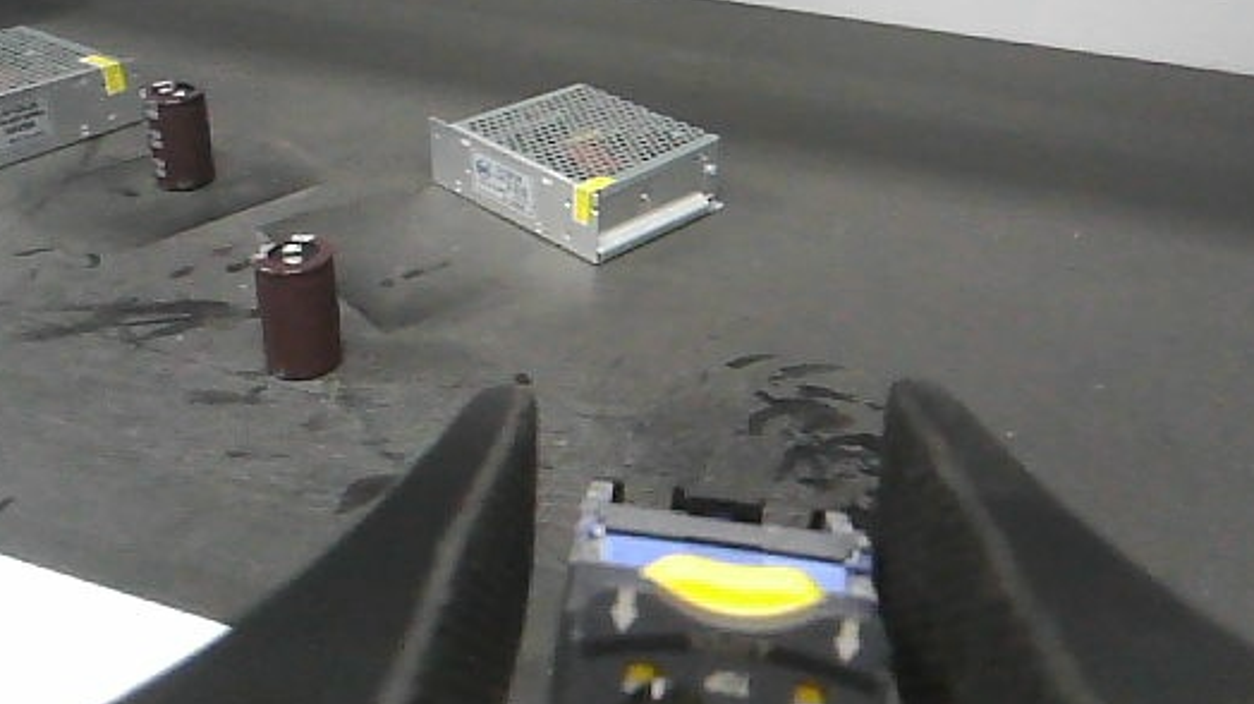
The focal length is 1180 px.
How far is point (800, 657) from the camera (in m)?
0.102
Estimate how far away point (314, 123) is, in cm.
71.7
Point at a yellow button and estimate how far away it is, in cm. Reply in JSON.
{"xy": [723, 587], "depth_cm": 10.5}
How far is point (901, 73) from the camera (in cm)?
86.3
